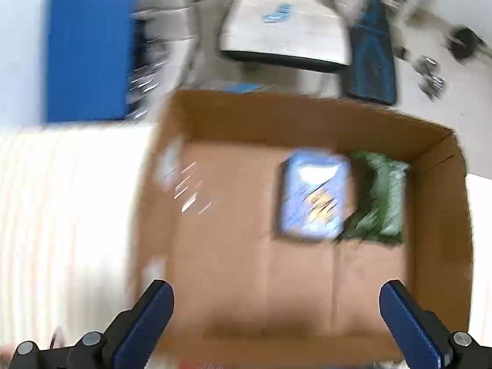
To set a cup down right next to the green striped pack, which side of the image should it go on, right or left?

right

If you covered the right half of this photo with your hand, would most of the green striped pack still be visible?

no

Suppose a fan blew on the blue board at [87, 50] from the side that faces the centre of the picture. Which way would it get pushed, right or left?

left

